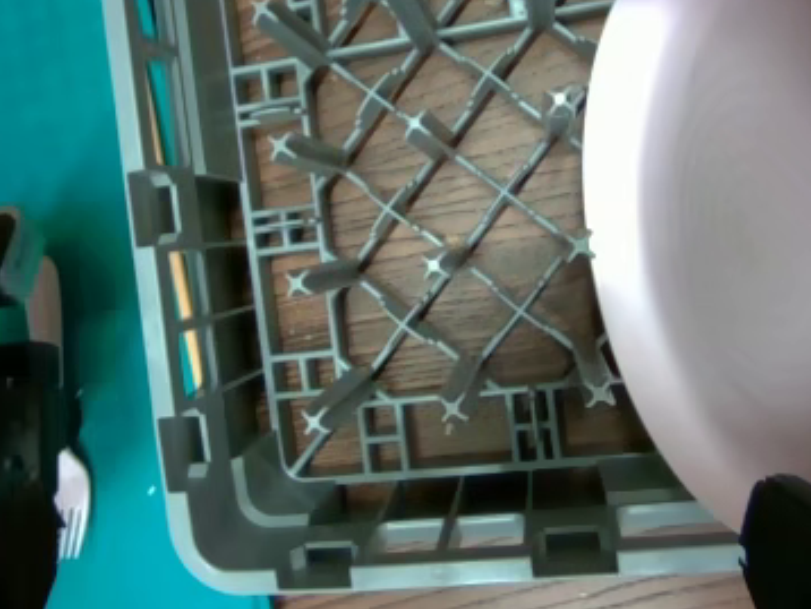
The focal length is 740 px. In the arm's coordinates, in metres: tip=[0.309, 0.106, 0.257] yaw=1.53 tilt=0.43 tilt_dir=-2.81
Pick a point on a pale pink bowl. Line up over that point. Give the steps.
Pale pink bowl: at (800, 227)
Going straight down, the gripper lands at: (492, 303)
Error right in the picture ≈ 0.096 m
Error up in the picture ≈ 0.037 m
Picture right, in the arm's axes = (cos(yaw), sin(yaw)) = (cos(1.53), sin(1.53)) = (0.041, 0.999)
Picture up, in the arm's axes = (-sin(yaw), cos(yaw)) = (-0.999, 0.041)
Move = error right × picture right + error up × picture up = 0.096 × (0.041, 0.999) + 0.037 × (-0.999, 0.041) = (-0.033, 0.097) m
Goal = tip + move = (0.309, 0.106) + (-0.033, 0.097) = (0.276, 0.203) m
Distance to move = √((-0.033)² + 0.097²) = 0.102 m
Lined up before moving (within 0.02 m)? 0.102 ≥ 0.02, so no
